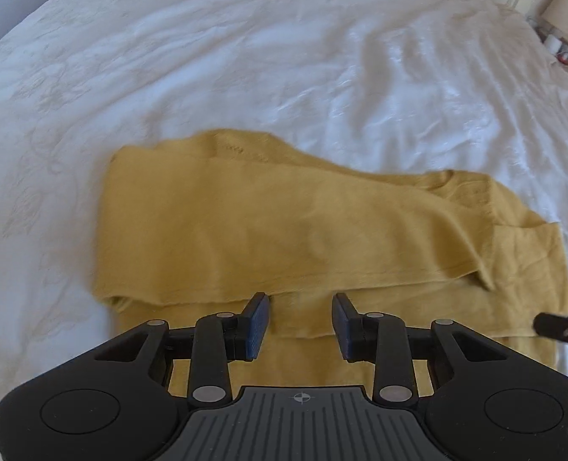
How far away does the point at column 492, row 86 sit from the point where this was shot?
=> 47.3 cm
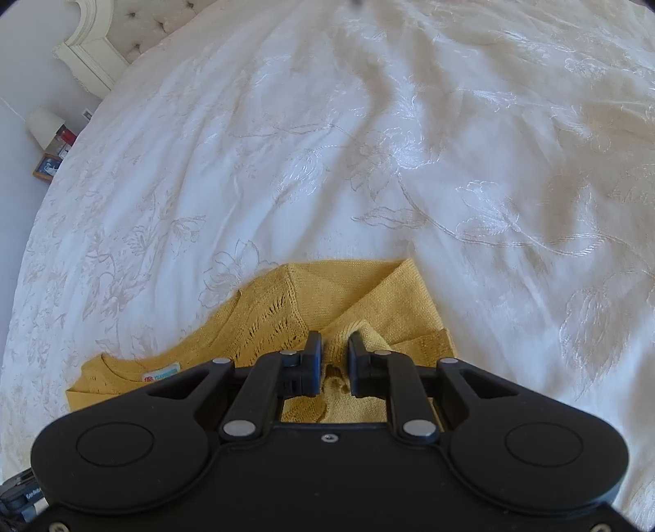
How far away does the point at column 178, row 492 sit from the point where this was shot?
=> 3.6 cm
